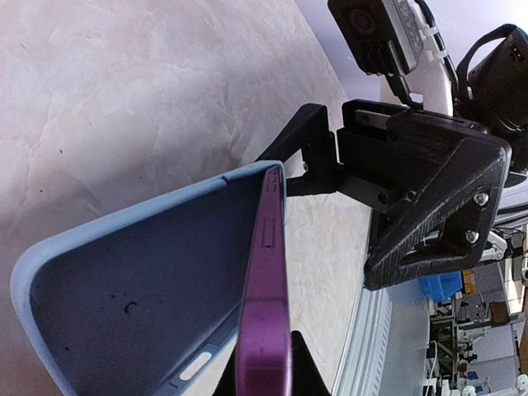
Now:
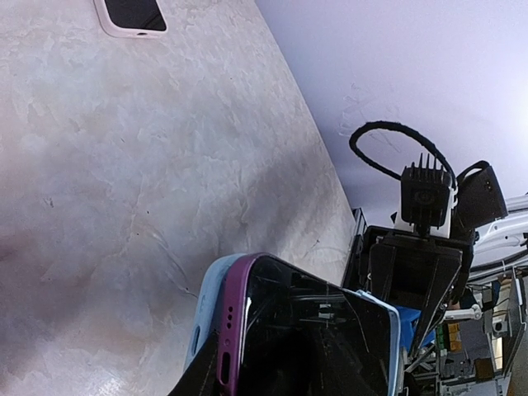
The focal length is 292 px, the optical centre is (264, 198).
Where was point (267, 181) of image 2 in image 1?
[267, 102]
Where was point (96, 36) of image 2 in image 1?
out of view
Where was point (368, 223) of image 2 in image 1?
hidden
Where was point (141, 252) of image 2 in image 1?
[48, 223]
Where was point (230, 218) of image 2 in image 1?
[213, 151]
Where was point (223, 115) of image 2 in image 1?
[196, 17]
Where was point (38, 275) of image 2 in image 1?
out of view
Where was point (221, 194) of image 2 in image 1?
[196, 116]
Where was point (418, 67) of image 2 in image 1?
out of view
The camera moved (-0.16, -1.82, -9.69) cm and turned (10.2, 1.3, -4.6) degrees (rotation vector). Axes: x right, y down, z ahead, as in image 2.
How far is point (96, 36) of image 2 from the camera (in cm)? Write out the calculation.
In image 1: out of view, so can't triangulate
Estimated depth ≈ 18.4 cm
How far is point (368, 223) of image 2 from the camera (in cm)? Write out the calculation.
In image 1: hidden, so can't triangulate
Estimated depth ≈ 73.1 cm
